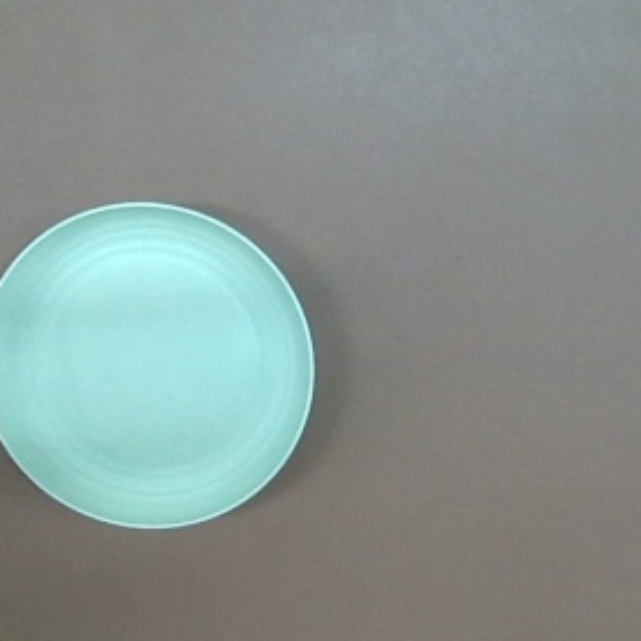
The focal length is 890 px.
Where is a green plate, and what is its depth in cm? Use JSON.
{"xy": [145, 343], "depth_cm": 61.1}
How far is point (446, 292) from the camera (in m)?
0.606
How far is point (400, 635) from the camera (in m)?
0.670
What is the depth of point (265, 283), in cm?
59.5
